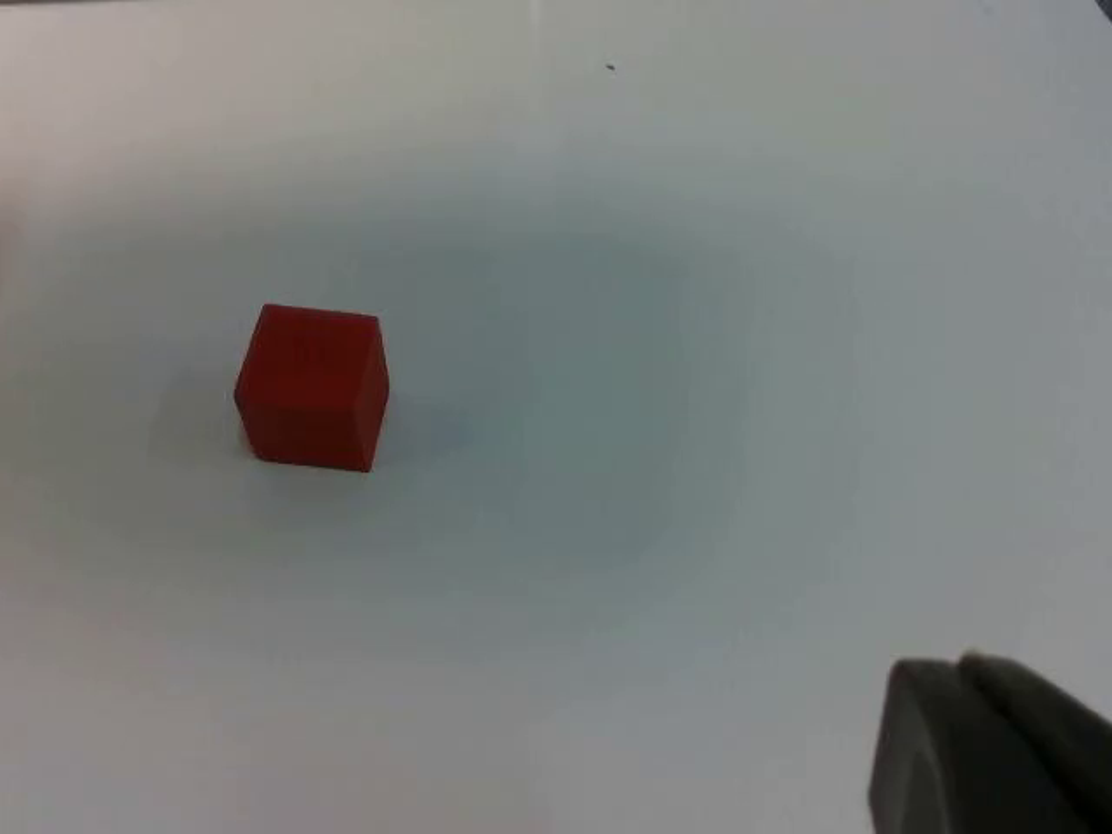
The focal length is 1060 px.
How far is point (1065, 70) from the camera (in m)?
0.62
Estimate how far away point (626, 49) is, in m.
0.62
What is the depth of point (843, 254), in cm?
52.9
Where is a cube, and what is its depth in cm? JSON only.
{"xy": [315, 383], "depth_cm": 41.9}
